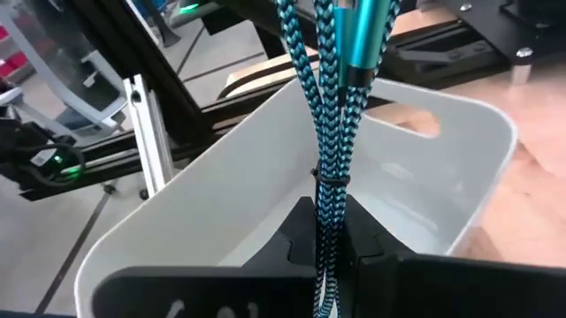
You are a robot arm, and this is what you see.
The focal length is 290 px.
Depth comparison between the surface at (483, 138) and the surface at (334, 170): which is farther? Format: JSON
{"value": "surface at (483, 138)"}

Depth comparison between the surface at (45, 28) and the surface at (519, 161): which is farther? Format: JSON
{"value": "surface at (45, 28)"}

Depth comparison between the surface at (239, 260) and the surface at (138, 261): which is farther? Format: JSON
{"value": "surface at (239, 260)"}

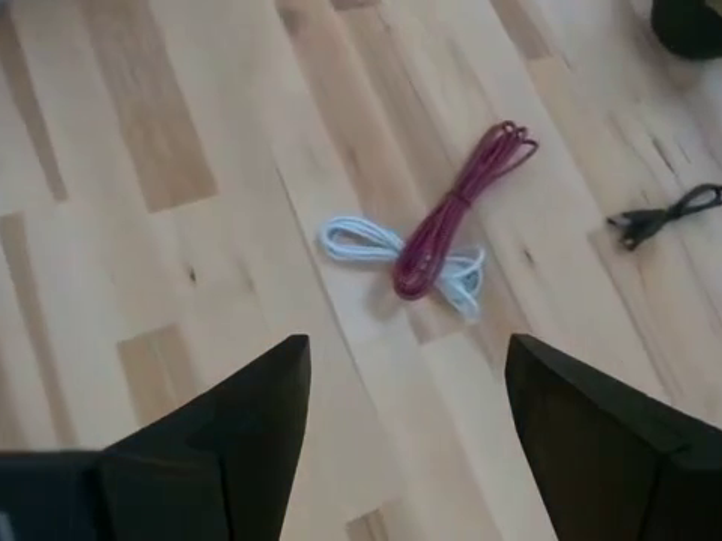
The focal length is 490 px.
Depth comparison between the surface at (649, 250) and the surface at (6, 511): which is farther? Format: JSON
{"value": "surface at (649, 250)"}

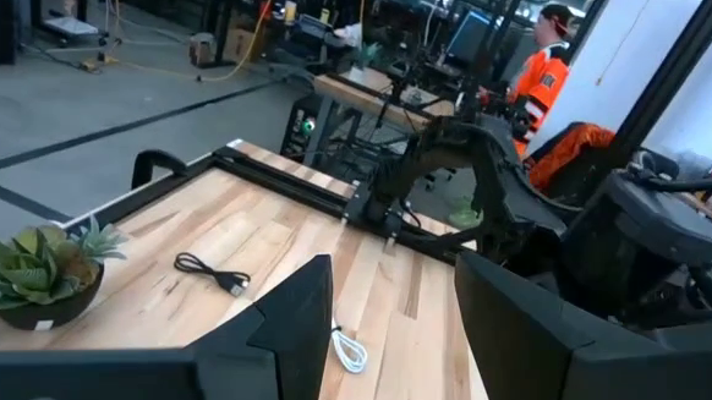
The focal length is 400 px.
Depth comparison between the surface at (427, 135) and the surface at (520, 361): which is farther? Format: JSON
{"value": "surface at (427, 135)"}

